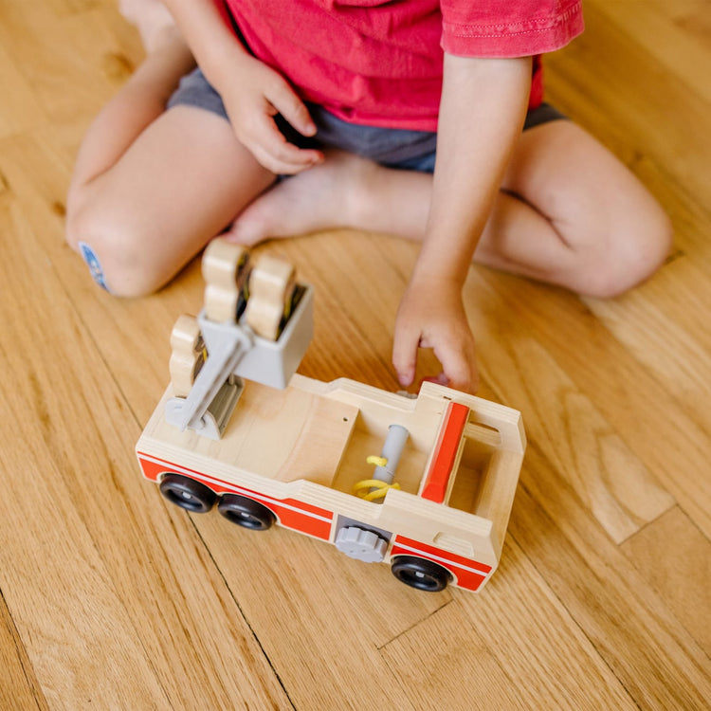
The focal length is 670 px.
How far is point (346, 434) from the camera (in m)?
0.554
